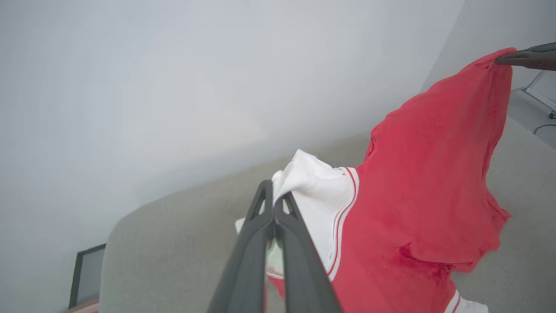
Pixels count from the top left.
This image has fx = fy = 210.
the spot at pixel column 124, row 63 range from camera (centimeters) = 38.6
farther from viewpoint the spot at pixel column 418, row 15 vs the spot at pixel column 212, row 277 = spot at pixel column 418, row 15
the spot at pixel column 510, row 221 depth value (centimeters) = 41.6
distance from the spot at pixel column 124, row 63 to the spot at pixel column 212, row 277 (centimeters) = 42.1
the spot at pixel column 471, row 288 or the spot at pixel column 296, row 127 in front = spot at pixel column 471, row 288
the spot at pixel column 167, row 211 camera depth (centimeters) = 44.6
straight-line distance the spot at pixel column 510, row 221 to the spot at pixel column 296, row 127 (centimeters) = 55.1
